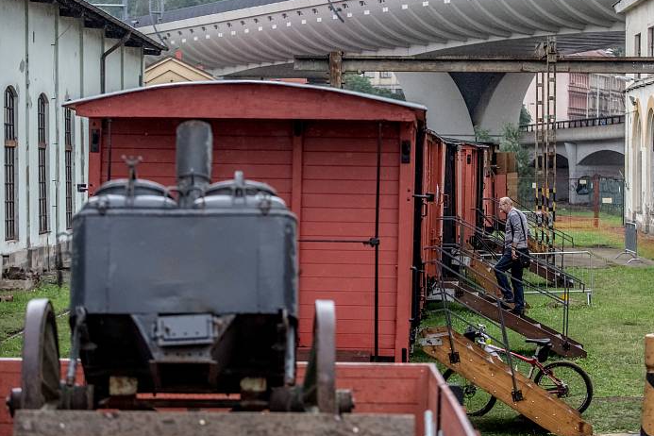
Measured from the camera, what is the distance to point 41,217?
29.5 m

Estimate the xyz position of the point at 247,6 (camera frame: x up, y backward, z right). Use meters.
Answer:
(11.83, -71.11, -4.43)

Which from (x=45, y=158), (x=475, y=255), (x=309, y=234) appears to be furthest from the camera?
(x=45, y=158)

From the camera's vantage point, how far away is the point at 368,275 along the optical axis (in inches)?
488

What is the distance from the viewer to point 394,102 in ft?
37.5

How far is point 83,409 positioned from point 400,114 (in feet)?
17.7

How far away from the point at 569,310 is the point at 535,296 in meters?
3.18

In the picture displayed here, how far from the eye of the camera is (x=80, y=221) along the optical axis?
6680 mm

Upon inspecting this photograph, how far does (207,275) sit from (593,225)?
4737 centimetres

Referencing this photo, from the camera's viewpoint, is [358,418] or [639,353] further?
[639,353]

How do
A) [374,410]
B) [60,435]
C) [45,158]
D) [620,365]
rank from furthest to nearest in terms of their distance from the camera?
[45,158] > [620,365] > [374,410] > [60,435]

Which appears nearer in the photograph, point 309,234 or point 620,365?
point 309,234

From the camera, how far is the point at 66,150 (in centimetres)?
3195

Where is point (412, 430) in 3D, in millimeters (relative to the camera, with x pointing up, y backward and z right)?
(-995, -5937, 402)

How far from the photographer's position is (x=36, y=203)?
28536 millimetres

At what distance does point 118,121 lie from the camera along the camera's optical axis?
40.0ft

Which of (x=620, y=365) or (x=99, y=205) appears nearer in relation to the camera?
(x=99, y=205)

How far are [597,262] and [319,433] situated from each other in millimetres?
28203

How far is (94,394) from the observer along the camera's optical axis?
7.06m

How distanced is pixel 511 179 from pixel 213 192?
41.2 m

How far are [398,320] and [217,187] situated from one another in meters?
5.73

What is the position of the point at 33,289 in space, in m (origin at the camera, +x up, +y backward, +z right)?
(-1.37, -24.52, -5.64)

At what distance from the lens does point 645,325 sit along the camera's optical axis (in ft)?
66.8
